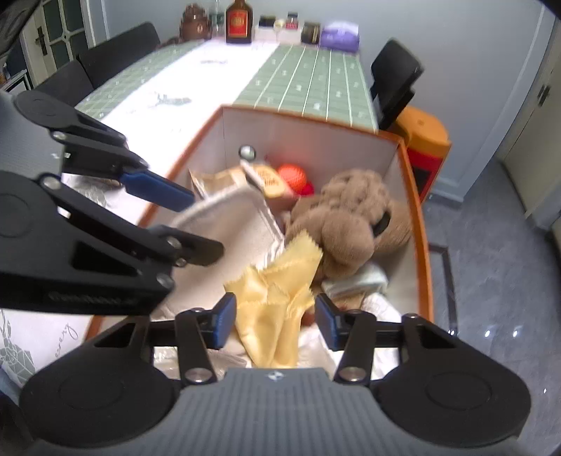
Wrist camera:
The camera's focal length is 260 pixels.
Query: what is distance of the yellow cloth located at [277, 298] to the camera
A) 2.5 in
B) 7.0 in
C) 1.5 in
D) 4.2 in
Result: B)
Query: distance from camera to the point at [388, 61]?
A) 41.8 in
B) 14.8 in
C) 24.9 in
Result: C)
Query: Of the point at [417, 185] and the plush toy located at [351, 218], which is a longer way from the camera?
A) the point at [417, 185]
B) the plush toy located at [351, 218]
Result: A)
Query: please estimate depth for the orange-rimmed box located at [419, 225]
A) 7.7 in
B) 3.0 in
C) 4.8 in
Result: A)
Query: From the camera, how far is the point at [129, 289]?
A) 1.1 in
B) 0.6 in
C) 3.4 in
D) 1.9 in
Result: C)
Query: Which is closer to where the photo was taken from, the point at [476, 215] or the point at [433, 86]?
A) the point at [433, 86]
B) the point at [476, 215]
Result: A)
